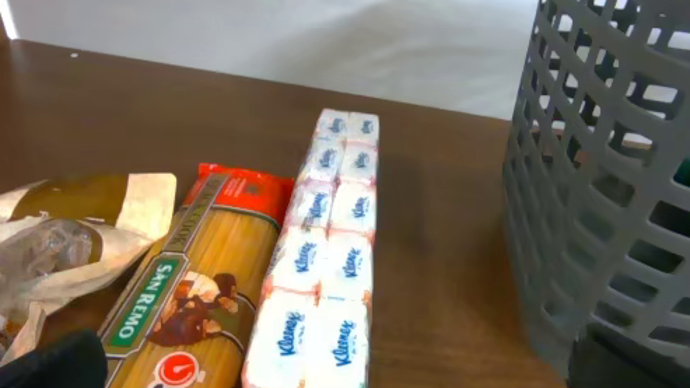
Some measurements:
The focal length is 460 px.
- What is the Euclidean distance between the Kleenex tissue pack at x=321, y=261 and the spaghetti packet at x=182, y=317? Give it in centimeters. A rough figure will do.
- About 8 cm
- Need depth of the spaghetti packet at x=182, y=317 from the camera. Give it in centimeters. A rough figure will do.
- About 26 cm
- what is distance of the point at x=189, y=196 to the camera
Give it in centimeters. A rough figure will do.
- About 36 cm
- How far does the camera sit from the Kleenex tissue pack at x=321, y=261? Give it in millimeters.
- About 250 mm
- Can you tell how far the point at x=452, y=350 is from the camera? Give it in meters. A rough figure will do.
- About 0.30 m
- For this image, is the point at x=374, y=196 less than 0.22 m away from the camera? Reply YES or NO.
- NO
